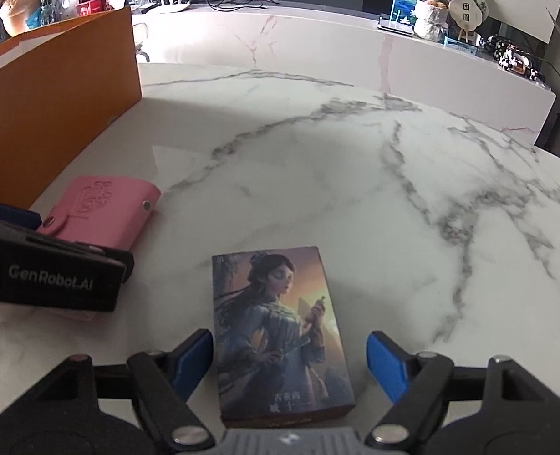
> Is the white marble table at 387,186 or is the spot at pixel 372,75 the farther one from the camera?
The spot at pixel 372,75
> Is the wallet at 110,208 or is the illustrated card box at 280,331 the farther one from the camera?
The wallet
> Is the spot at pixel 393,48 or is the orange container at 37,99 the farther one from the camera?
The spot at pixel 393,48
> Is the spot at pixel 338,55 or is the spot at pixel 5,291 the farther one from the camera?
The spot at pixel 338,55
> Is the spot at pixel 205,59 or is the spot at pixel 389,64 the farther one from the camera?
The spot at pixel 205,59
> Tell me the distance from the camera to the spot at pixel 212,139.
Approximately 30 cm
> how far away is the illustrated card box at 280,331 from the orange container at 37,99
Approximately 26 cm
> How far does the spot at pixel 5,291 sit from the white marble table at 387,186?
Approximately 26 cm
